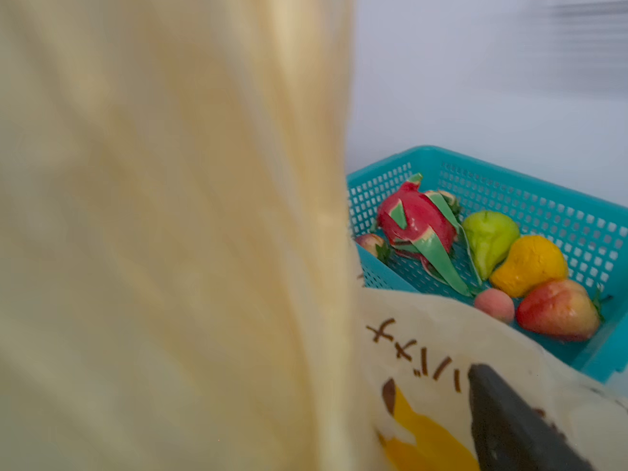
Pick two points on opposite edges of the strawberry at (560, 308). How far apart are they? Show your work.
True size ≈ 5.8 cm
Endpoints: (553, 337), (569, 280)
Apparent size = sqrt((569 - 553)^2 + (337 - 280)^2) = 59 px
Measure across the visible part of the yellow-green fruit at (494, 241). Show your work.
True size ≈ 6.6 cm
Endpoints: (470, 249), (520, 234)
Apparent size = sqrt((520 - 470)^2 + (249 - 234)^2) = 52 px
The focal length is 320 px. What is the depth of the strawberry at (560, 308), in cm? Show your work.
Depth = focal length * true size / apparent size = 320 * 5.8 / 59 = 31.5 cm
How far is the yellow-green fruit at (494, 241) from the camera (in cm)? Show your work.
Depth = focal length * true size / apparent size = 320 * 6.6 / 52 = 40.6 cm
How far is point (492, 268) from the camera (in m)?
0.410
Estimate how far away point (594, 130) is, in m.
0.422
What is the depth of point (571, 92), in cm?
42.0
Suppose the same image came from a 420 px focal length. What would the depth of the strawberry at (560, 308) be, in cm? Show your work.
Depth = focal length * true size / apparent size = 420 * 5.8 / 59 = 41.3 cm
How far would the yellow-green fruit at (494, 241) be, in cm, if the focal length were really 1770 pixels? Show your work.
Depth = focal length * true size / apparent size = 1770 * 6.6 / 52 = 224.7 cm
